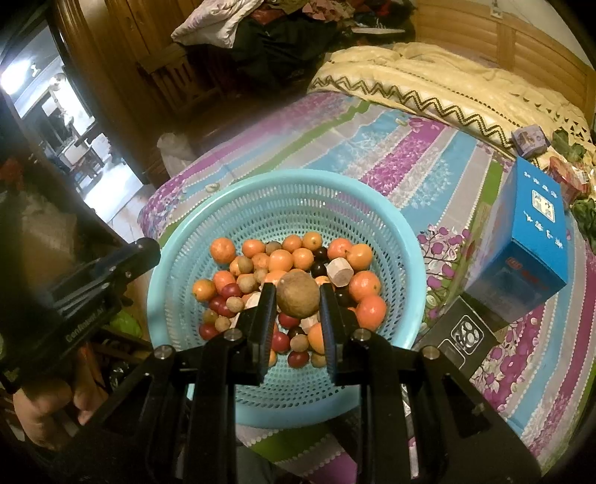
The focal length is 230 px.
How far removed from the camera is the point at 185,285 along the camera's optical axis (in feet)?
1.04

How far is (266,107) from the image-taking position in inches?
40.51

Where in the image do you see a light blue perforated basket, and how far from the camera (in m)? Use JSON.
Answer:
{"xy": [261, 209], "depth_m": 0.379}

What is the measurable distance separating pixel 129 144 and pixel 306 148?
3.997 feet

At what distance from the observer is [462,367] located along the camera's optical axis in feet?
0.48

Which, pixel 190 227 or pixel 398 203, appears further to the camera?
pixel 398 203

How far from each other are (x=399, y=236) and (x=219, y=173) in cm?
48.1

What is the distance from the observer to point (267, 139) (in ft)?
2.04

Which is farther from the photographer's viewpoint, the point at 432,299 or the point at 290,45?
the point at 290,45

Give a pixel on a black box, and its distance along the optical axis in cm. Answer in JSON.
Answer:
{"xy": [458, 335], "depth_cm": 16.5}

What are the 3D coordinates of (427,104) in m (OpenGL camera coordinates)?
(0.409, 0.409, -0.529)

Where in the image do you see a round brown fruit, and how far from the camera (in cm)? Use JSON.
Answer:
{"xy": [298, 299], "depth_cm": 10.7}

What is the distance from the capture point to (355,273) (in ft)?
0.97

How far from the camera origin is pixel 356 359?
0.07m

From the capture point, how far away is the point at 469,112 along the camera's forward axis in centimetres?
45.0

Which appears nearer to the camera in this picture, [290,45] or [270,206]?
[270,206]

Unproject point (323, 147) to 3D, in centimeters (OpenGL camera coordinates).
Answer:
(7.3, 22.1, -53.5)

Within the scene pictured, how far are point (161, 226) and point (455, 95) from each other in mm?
961

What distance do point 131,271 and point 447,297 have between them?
0.37 meters

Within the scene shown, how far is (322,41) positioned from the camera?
91.9 cm

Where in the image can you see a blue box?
(529, 246)
